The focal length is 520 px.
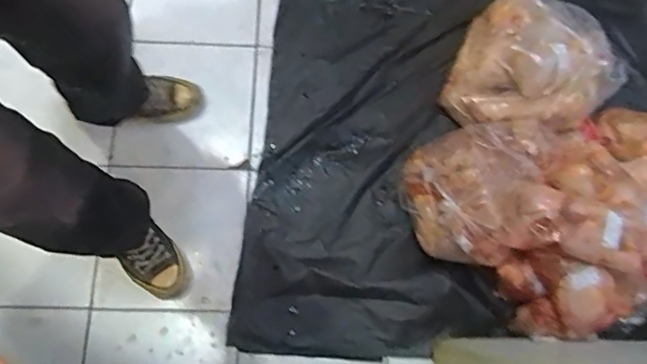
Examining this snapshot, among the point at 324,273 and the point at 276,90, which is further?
the point at 276,90

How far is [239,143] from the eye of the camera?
43.90 inches

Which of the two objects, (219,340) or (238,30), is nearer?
(219,340)

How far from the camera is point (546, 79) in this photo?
3.256 ft

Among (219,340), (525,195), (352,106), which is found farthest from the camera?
(352,106)

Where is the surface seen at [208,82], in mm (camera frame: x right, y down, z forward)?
(-253, -219, 1144)

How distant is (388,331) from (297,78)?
22.69 inches

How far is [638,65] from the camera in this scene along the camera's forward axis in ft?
3.743

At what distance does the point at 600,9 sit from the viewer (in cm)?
115.3

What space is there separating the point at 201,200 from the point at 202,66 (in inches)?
11.87

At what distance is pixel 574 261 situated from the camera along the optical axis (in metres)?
0.921

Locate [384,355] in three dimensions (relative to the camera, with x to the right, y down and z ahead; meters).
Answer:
(0.118, 0.339, 1.013)

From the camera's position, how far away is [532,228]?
2.984 ft

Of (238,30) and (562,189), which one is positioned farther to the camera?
(238,30)

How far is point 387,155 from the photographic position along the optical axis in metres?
1.088

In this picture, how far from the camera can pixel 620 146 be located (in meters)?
1.034

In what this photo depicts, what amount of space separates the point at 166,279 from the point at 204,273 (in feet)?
0.252

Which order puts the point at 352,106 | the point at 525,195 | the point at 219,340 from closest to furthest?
the point at 525,195 < the point at 219,340 < the point at 352,106

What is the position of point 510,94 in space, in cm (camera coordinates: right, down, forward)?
(37.8, -17.6, 103.6)

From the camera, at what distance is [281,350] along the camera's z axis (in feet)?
3.323

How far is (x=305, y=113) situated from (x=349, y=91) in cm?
11.1

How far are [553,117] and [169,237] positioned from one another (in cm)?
82.2

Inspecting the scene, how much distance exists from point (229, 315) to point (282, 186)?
28.3 cm
